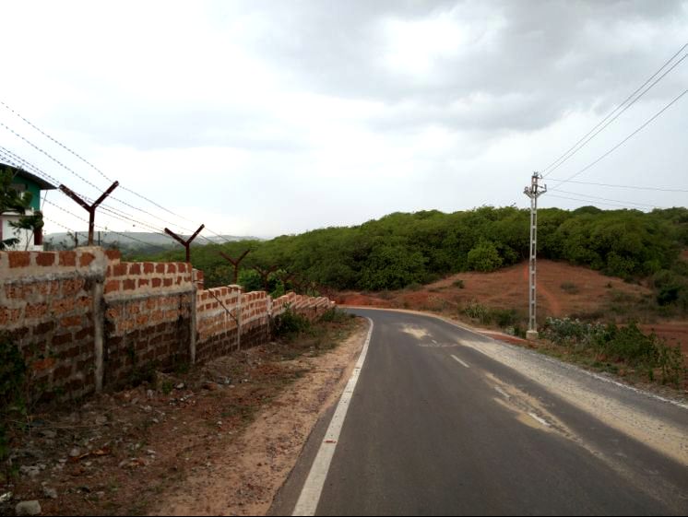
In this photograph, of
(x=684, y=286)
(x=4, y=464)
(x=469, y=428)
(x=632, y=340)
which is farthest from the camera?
(x=684, y=286)

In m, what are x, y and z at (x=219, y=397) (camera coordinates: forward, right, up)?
(8.63, -1.98, -2.22)

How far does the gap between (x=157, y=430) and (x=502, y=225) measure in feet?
228

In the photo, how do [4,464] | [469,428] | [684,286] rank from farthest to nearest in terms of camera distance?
[684,286] → [469,428] → [4,464]

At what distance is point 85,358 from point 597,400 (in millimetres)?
8140

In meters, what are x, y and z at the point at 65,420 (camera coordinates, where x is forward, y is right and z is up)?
(6.21, -3.20, -1.87)

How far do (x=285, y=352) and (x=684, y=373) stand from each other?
982 centimetres

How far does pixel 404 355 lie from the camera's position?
625 inches

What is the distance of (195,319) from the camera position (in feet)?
34.0

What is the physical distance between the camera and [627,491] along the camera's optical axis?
4.86 metres

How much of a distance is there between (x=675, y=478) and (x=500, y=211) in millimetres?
75702

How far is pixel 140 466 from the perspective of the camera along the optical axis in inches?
214

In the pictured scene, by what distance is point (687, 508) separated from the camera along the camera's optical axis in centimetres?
454

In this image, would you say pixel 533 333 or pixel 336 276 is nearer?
pixel 533 333

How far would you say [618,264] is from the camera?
60.4 m

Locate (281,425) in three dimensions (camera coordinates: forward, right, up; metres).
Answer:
(7.23, -0.83, -2.23)

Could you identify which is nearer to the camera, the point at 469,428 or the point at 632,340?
the point at 469,428

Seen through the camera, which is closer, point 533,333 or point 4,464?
point 4,464

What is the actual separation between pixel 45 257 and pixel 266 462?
3.53m

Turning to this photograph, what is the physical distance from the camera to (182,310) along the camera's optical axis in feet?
32.7

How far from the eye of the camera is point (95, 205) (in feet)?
24.4

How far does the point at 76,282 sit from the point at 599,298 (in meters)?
51.7

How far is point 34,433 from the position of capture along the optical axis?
5.70 m
